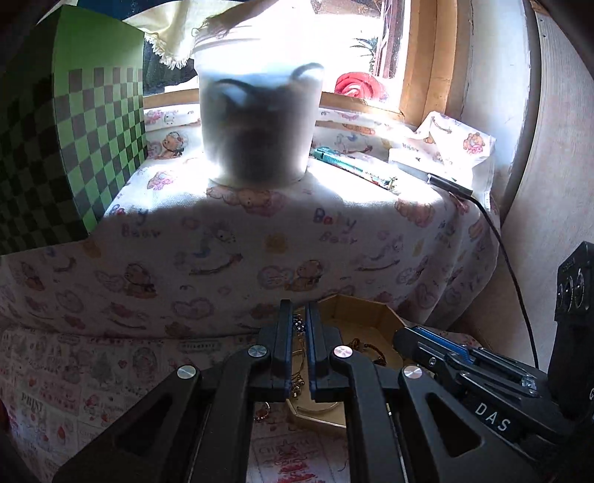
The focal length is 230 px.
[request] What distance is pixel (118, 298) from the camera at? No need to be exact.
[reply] 14 centimetres
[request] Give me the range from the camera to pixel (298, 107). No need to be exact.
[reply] 11 centimetres
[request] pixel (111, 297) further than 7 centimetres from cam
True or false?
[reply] True
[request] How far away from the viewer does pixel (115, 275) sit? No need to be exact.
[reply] 13 centimetres
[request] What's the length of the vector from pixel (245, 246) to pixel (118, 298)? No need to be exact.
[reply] 12 centimetres
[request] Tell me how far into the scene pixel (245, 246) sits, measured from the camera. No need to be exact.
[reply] 15 centimetres
